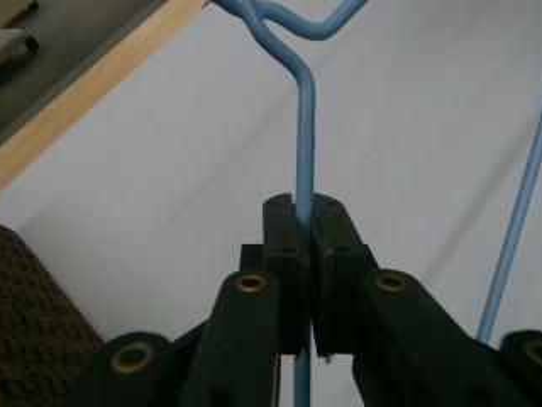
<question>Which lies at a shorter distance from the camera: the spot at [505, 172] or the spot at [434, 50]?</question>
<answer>spot at [505, 172]</answer>
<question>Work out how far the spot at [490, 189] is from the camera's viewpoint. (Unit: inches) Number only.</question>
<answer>10.9</answer>
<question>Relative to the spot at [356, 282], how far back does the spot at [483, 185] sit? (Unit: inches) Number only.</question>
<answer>7.9</answer>
